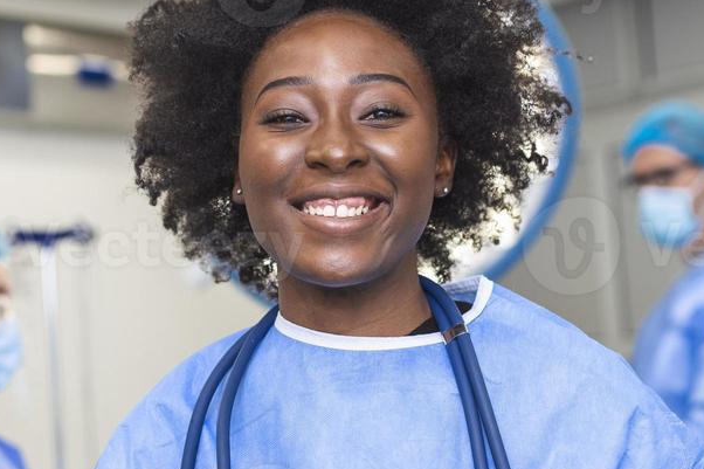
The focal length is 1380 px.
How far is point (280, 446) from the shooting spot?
125 centimetres

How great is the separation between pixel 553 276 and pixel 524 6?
3.50m

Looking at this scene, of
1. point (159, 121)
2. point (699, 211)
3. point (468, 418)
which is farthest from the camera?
point (699, 211)

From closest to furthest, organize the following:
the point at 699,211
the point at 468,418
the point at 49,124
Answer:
1. the point at 468,418
2. the point at 699,211
3. the point at 49,124

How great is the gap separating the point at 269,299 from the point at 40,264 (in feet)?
7.50

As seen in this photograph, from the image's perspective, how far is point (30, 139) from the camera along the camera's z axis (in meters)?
4.22

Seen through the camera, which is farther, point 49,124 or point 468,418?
point 49,124

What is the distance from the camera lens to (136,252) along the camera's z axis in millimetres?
4351

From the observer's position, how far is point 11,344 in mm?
2503

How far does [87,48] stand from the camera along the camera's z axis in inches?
169

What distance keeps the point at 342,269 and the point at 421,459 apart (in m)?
0.18

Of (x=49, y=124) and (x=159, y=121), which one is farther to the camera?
(x=49, y=124)

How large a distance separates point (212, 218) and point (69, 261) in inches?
111

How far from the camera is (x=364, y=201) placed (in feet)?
3.93

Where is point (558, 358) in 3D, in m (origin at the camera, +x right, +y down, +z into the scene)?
(0.19, 0.11, 1.24)

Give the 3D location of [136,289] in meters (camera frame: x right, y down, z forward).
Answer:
(-0.68, 0.17, 4.33)

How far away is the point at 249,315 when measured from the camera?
15.0 ft

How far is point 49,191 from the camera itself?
4.24 meters

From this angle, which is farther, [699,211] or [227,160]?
[699,211]

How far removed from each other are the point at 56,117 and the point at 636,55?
1877mm

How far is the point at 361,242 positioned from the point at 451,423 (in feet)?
0.59

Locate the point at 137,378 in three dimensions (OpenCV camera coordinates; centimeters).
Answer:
(-68, 45, 432)

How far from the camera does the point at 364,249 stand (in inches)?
47.0
